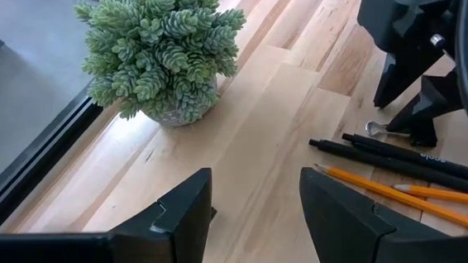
Suppose the photo fades out column by column, beginning on the right. Is the green plant gone before the middle of the picture? -> no
To separate the green plant from the gripper, is it good advice to move the green plant toward the camera image's right? -> no
